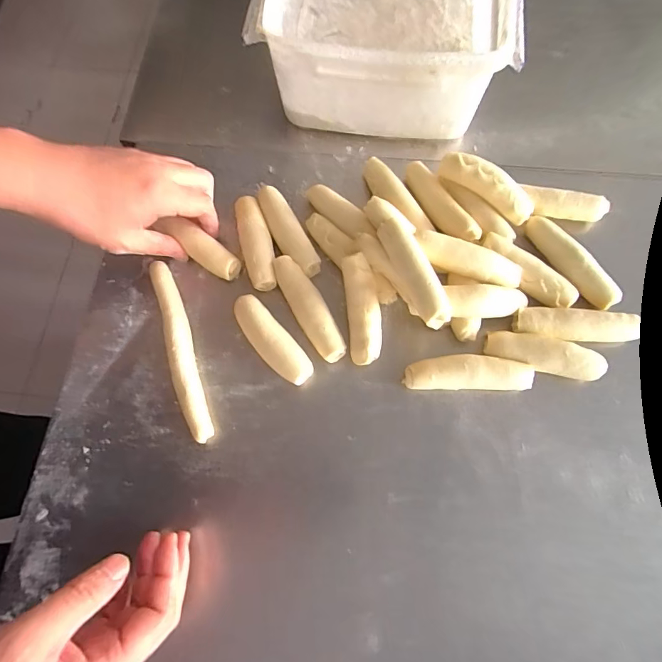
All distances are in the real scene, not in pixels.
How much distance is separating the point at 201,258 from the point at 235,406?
0.151 meters

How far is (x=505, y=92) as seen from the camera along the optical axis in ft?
1.577

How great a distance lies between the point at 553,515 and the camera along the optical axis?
351 millimetres

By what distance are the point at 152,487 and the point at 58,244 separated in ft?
4.369

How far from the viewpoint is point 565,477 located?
0.361m

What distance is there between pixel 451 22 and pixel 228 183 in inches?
13.78

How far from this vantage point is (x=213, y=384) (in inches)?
15.41

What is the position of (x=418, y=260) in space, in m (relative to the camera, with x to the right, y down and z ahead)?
(0.073, -0.059, 0.350)

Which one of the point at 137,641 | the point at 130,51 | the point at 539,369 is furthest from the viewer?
the point at 130,51

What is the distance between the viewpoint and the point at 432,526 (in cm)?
35.0

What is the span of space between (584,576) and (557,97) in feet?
1.632

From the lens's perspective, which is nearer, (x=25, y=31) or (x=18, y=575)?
(x=18, y=575)

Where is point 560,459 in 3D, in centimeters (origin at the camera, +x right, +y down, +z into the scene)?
(19.9, 11.2, 36.5)

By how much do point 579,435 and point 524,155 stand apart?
1.014 ft

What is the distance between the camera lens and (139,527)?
352 mm

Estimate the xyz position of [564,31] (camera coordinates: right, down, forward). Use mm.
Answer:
(289, -372, 522)

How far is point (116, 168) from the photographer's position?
350mm

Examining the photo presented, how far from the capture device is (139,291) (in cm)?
42.6

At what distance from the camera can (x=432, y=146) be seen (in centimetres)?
48.5

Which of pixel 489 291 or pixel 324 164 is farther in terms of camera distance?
pixel 324 164

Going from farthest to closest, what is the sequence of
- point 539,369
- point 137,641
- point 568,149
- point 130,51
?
point 130,51
point 568,149
point 539,369
point 137,641

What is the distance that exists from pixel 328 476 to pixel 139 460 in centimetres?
16.9

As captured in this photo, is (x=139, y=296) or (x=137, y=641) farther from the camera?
(x=139, y=296)
